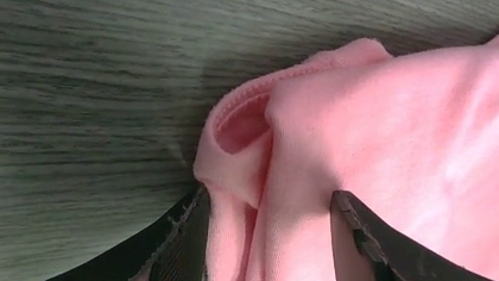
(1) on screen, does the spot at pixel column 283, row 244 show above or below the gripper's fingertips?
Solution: below
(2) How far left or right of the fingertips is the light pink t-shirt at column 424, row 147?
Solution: right: 5.5 cm
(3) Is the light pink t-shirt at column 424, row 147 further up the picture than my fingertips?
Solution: yes
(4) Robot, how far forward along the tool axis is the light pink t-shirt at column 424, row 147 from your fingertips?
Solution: 2.3 cm
